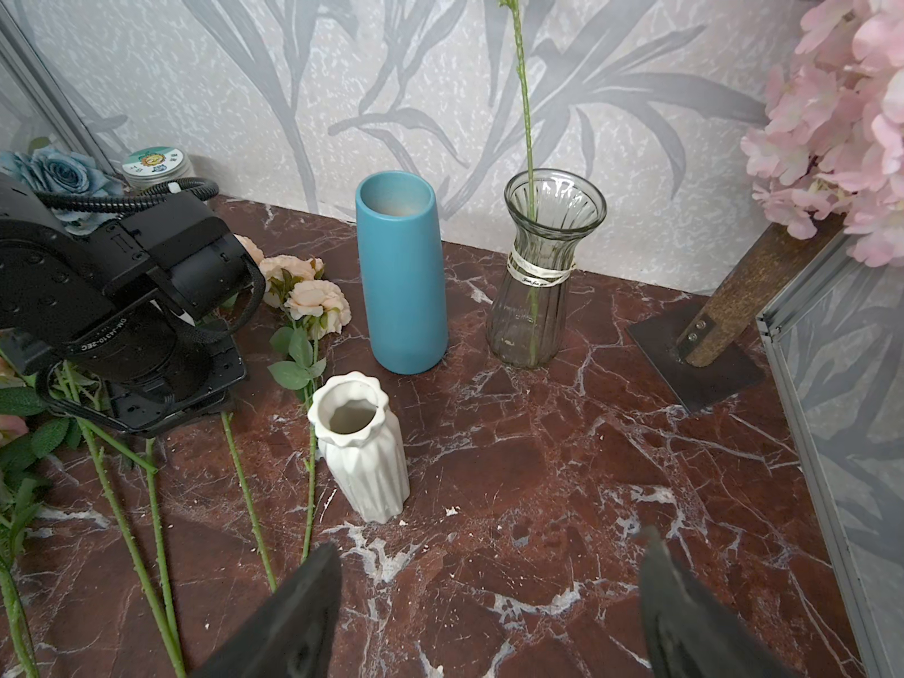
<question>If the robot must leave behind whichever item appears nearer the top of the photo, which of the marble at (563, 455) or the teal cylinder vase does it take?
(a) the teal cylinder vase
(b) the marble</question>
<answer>b</answer>
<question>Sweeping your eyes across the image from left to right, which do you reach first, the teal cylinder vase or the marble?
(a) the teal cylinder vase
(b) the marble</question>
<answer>a</answer>
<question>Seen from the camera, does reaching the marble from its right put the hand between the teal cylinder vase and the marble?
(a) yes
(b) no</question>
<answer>b</answer>
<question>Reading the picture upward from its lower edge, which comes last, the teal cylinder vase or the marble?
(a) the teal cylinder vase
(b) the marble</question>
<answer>a</answer>
